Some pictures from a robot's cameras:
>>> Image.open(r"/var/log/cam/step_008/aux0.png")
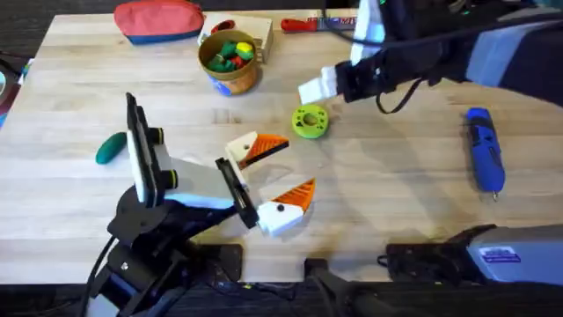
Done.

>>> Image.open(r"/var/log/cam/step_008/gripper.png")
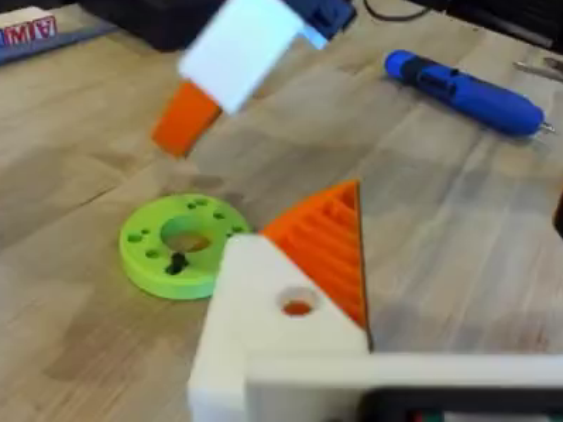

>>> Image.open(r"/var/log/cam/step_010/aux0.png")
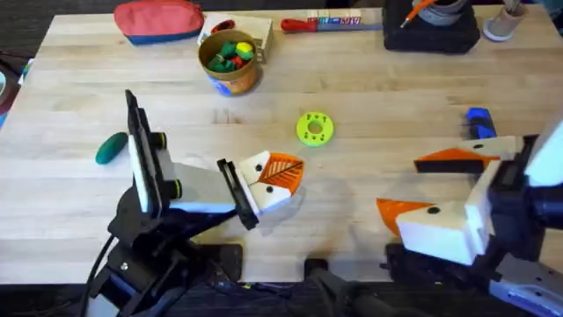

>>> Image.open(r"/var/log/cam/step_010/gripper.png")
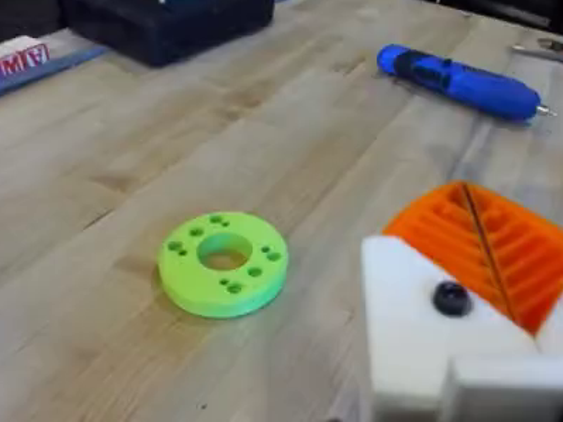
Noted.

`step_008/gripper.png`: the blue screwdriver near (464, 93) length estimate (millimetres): 206
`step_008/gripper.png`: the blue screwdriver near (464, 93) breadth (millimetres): 45
